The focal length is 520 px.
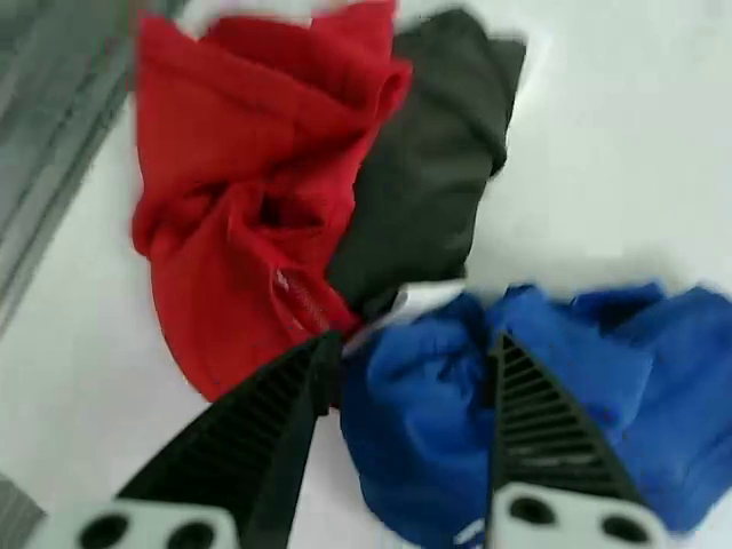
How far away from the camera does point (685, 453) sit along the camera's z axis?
0.726 feet

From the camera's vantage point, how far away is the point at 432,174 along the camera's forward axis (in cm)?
20.3

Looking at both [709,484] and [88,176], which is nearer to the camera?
[709,484]

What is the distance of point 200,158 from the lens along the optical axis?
229 millimetres

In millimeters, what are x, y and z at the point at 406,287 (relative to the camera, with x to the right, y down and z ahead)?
(17, 6, 205)

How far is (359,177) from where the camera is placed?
20.1 cm

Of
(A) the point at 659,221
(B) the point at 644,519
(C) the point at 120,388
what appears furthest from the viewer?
(C) the point at 120,388

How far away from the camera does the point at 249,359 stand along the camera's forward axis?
230 mm

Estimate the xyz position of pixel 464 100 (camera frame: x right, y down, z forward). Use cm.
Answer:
(4.0, -7.0, 20.8)

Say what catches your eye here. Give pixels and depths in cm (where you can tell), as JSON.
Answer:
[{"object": "rumpled red shirt", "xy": [229, 217]}, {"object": "crumpled blue shirt", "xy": [606, 376], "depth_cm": 18.2}, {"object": "black shirt", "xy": [434, 172], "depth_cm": 20.3}]

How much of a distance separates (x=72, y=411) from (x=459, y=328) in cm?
25.9

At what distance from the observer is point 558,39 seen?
0.27 meters

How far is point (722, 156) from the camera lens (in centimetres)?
24.2

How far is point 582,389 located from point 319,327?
0.10 m

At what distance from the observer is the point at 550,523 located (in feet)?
0.24

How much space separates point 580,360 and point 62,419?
30.4cm

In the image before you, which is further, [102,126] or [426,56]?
[102,126]

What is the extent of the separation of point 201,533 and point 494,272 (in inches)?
8.43
